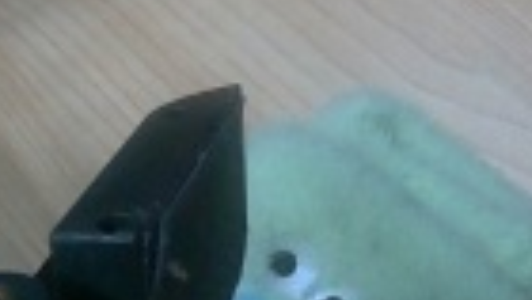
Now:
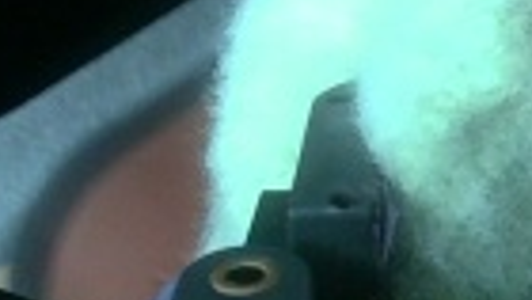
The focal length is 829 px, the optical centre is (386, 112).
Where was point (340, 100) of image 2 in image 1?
moved
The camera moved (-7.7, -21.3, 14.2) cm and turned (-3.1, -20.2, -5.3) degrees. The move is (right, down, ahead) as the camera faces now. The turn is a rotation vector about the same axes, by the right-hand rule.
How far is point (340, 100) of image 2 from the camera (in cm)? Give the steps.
Same point in image 1: it moved, so can't triangulate
Depth by eye ≈ 9.7 cm
